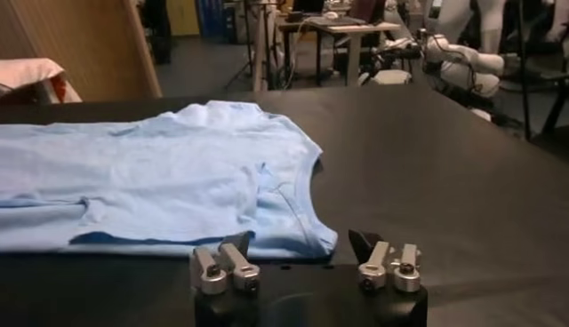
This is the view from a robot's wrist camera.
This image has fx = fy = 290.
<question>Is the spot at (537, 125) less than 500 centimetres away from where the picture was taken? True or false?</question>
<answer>true</answer>
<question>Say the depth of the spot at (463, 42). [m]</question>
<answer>It's about 1.548 metres away.</answer>
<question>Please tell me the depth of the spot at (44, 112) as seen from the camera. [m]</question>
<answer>0.567 metres from the camera.</answer>
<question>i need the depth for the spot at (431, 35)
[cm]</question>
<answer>About 129.0 centimetres from the camera.</answer>
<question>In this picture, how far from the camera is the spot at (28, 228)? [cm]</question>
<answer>Approximately 28.3 centimetres.</answer>
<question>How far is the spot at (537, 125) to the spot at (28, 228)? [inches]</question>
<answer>Straight line: 110.6 inches.</answer>
